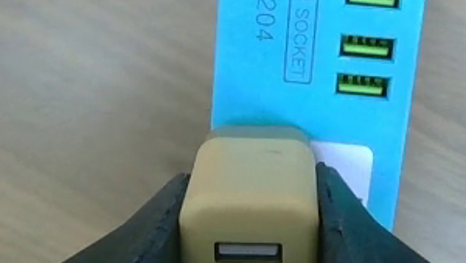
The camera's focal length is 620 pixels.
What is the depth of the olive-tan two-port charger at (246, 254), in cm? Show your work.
Physical span ≈ 2.4 cm
Opposite edges: (182, 254), (316, 254)
Apparent span = 316 - 182 = 134 px
Depth = focal length * physical span / apparent span = 620 * 2.4 / 134 = 11.1 cm
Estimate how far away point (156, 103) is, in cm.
18.5
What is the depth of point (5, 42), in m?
0.182
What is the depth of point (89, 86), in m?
0.185
